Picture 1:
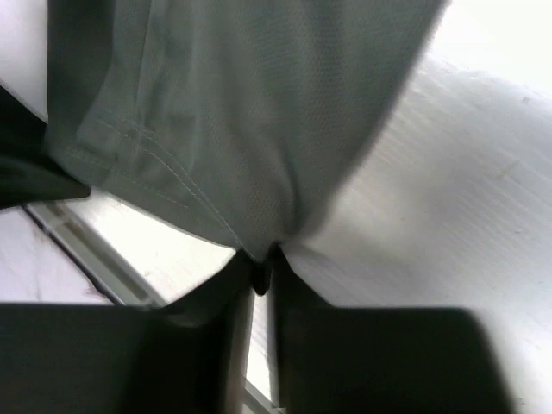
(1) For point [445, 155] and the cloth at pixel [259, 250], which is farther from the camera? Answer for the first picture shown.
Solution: The cloth at pixel [259, 250]
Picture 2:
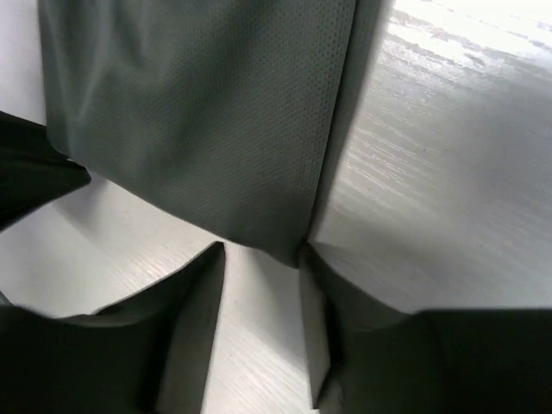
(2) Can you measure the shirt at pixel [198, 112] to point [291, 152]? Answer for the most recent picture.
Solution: 1.8 inches
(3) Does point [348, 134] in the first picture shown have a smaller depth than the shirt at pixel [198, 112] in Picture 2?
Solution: Yes
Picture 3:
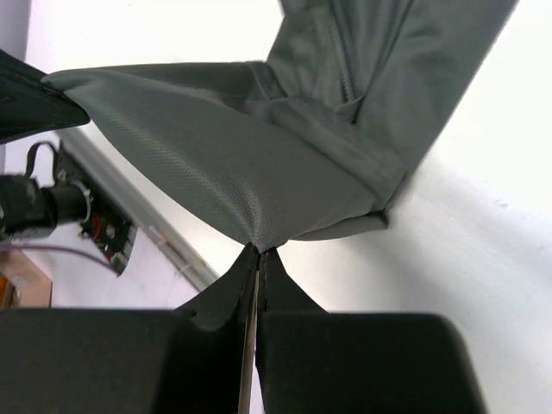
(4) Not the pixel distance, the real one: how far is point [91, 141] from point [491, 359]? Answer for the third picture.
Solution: 22.3 inches
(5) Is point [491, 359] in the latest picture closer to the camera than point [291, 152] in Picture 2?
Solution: No
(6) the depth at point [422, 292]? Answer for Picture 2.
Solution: 4.9 inches
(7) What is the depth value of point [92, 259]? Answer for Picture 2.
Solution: 10.0 inches
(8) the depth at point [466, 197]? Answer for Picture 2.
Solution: 4.3 inches
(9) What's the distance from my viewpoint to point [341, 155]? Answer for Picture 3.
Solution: 10.5 inches
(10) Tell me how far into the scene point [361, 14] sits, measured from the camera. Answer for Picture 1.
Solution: 4.1 inches
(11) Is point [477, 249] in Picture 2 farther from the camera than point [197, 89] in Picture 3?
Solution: No
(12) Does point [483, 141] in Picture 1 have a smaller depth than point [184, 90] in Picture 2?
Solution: Yes
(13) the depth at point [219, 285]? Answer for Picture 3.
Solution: 3.7 inches
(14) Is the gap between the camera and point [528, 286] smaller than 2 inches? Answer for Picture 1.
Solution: No
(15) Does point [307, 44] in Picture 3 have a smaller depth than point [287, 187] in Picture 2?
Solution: No
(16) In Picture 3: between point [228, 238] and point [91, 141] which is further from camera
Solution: Point [91, 141]
